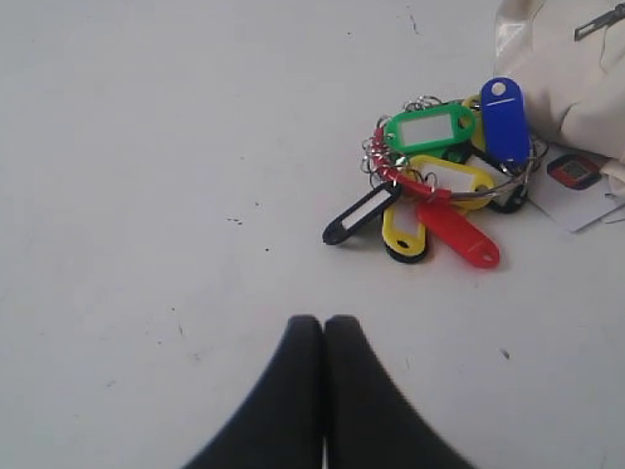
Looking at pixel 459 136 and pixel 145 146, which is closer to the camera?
pixel 459 136

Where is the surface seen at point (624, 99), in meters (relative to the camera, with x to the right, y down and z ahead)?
(0.138, -0.060, 0.272)

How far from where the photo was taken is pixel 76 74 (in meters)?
0.44

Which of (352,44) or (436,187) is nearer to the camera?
(436,187)

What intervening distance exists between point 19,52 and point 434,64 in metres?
0.31

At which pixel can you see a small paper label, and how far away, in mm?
[574, 180], 331 mm

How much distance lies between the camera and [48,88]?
1.399 feet

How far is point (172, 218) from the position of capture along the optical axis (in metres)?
0.33

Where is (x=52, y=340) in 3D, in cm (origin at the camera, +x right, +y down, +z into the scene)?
(-11.7, 4.7, 28.5)

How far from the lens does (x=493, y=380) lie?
0.851 ft

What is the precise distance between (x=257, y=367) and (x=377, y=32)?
0.928ft

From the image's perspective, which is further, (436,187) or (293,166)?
(293,166)

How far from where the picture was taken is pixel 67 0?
0.51m

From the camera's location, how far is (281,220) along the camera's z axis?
0.33 metres

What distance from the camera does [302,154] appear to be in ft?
1.19

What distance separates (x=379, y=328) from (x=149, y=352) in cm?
10.2

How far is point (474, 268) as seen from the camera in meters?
0.30
